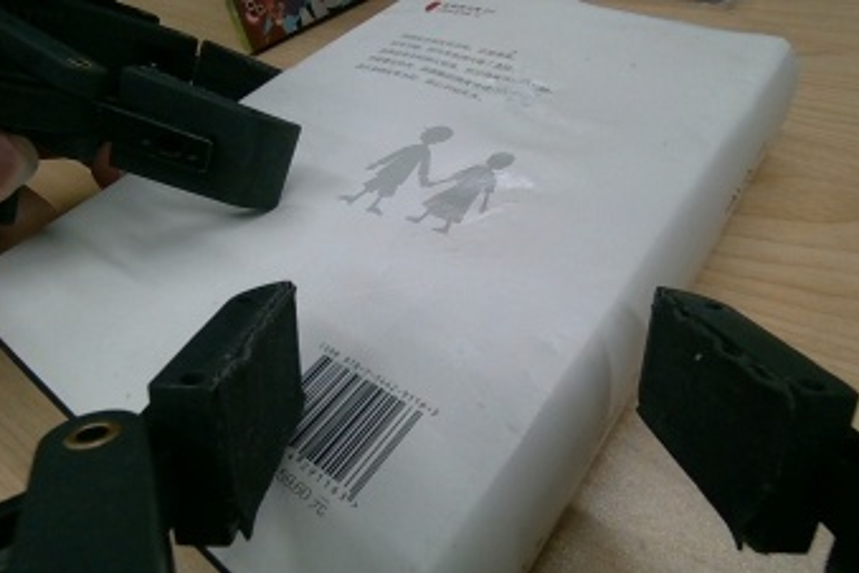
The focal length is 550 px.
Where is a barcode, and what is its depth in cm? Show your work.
Location: (356, 424)
Edges: (310, 461), (372, 384)
Span in pixels = √((372 − 310)² + (461 − 384)²) = 99 px
True span ≈ 1.6 cm
Depth = focal length × true span ÷ span in pixels = 550 × 1.6 ÷ 99 = 8.9 cm
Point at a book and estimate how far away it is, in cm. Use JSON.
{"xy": [528, 155], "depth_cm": 14.2}
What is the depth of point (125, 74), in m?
0.122
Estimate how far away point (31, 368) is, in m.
0.109
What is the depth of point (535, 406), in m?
0.088
